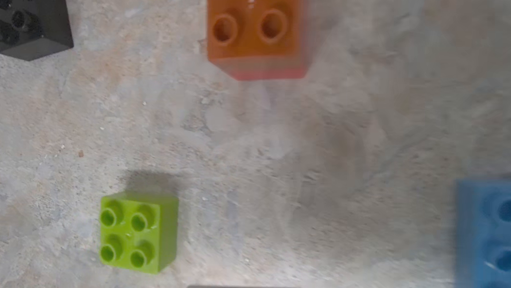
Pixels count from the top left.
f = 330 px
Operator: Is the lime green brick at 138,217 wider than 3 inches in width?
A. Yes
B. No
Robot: B
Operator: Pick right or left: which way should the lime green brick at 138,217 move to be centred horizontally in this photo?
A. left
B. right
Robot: B
